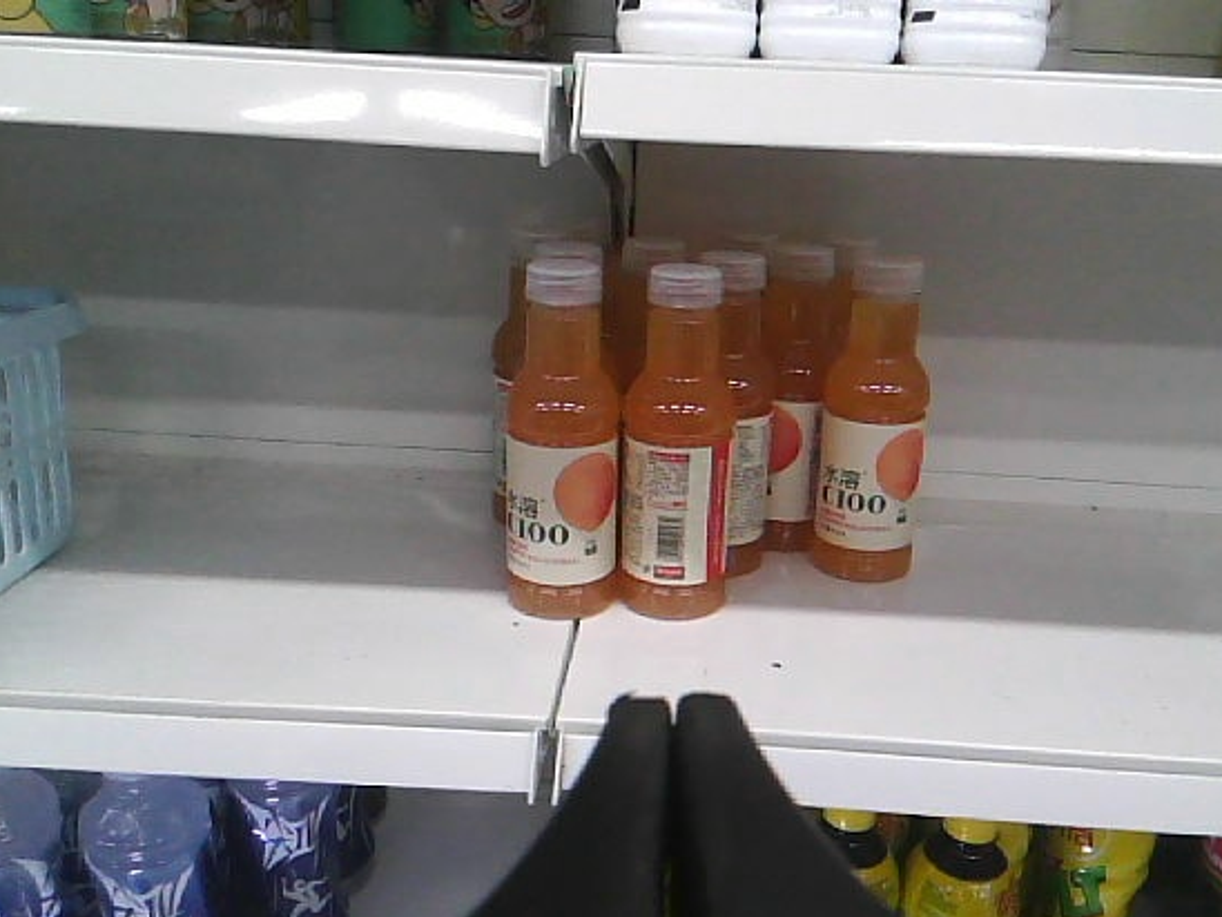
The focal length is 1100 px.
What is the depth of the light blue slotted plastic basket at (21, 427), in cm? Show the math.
Real span: about 17.0 cm
Endpoints: (21, 291), (21, 576)
Apparent span = 576 - 291 = 285 px
Distance = focal length * real span / apparent span = 1100 * 17.0 / 285 = 65.6 cm
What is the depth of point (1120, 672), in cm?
60.3
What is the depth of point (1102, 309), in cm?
79.4
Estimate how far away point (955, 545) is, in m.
0.757
